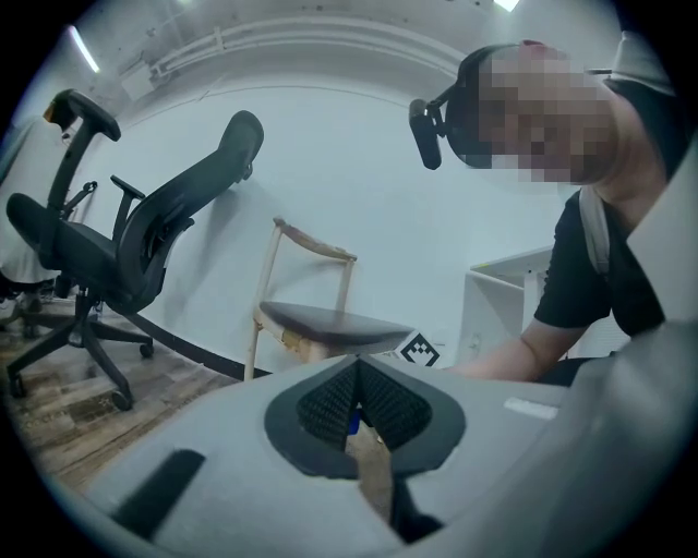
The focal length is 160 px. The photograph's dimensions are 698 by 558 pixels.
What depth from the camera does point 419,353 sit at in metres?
0.249

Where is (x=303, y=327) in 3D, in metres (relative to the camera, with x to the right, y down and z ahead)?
(-0.072, 0.072, 0.228)

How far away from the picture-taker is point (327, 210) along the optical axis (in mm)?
777

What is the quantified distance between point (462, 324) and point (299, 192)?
112.3 cm

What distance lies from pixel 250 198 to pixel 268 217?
170mm

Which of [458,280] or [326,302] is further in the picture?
[458,280]

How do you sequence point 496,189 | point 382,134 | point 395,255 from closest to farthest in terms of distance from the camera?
point 395,255, point 382,134, point 496,189

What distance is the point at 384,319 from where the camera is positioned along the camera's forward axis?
0.737 meters

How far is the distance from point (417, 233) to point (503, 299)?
746 millimetres

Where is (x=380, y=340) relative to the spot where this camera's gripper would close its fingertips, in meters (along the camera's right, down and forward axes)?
(0.042, 0.063, 0.182)

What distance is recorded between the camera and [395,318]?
0.745m

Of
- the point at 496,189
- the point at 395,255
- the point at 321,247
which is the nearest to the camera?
the point at 321,247

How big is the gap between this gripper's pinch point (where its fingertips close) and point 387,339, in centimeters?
22.3

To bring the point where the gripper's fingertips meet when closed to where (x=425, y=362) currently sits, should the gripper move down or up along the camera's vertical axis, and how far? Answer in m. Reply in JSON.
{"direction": "down", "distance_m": 0.086}

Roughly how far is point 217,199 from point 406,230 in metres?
1.045

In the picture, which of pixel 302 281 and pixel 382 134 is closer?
pixel 302 281

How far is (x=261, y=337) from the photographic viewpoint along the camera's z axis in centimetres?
64.8

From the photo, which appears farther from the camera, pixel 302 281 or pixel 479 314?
pixel 479 314

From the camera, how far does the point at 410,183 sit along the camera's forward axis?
0.873 metres

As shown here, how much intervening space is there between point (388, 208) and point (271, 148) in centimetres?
80.9

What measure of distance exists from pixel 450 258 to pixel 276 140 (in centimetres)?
128.4

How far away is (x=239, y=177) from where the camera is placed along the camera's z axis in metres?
0.595

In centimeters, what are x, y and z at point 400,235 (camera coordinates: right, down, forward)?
(24.3, -21.5, 81.0)

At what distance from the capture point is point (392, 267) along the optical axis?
77.9cm

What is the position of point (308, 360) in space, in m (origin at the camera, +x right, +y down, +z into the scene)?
(-0.066, 0.121, 0.221)

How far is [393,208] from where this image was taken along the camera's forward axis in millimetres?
828

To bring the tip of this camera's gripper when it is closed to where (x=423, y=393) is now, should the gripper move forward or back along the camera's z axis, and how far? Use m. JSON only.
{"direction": "back", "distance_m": 0.049}
